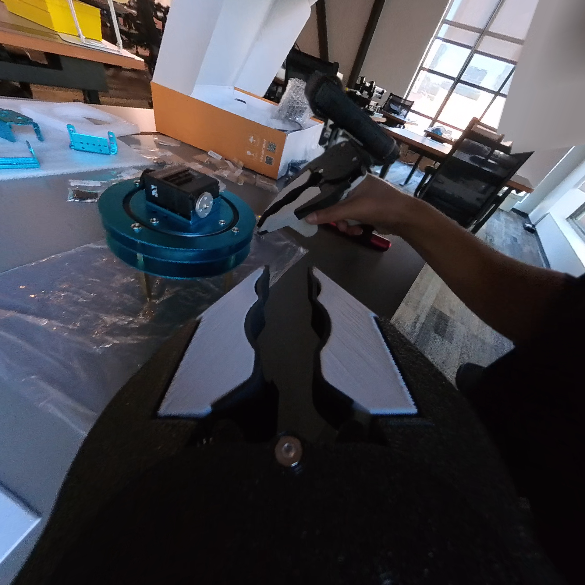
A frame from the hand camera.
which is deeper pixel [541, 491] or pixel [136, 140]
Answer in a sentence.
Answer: Pixel [136, 140] lies farther out.
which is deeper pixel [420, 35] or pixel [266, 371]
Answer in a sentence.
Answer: Pixel [420, 35] lies farther out.
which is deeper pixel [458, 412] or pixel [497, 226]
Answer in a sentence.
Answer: Pixel [497, 226] lies farther out.
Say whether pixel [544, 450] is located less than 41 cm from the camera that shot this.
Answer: yes
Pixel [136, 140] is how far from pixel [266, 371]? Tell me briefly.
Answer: Straight line: 51.1 cm.
